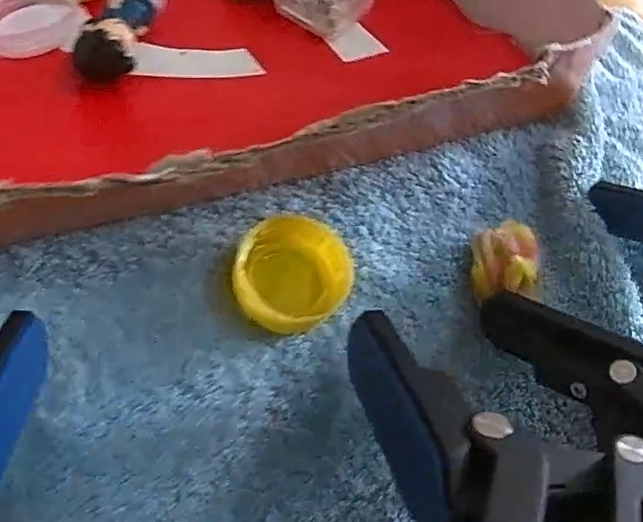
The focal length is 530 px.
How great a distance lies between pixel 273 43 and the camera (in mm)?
191

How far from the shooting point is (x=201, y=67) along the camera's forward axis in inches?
6.84

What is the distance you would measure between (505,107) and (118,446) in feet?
0.527

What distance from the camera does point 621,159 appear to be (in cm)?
21.0

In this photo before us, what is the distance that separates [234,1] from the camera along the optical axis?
8.02 inches

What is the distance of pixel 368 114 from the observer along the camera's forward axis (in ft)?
0.372

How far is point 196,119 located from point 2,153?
0.062 m

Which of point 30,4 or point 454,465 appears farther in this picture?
point 30,4

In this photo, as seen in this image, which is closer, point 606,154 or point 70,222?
point 70,222

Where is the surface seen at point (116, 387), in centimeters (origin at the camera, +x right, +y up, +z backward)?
(-4.7, -3.1, -11.7)

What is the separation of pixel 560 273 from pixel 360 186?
7.6 cm

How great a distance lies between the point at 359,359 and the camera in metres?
0.115

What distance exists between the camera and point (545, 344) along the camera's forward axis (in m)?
0.129

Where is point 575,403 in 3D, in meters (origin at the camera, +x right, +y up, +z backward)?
(0.079, -0.045, -0.146)

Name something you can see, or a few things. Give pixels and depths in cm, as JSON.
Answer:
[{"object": "small yellow-pink toy", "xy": [505, 259], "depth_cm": 14.9}, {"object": "dark-haired doll", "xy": [114, 32], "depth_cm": 14.7}, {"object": "yellow cap", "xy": [292, 270], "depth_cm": 14.2}, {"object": "blue towel", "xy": [110, 447], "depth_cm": 11.0}]

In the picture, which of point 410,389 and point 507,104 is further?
point 507,104

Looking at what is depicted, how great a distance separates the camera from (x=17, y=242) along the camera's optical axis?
0.125 meters

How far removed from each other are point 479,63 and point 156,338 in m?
0.166
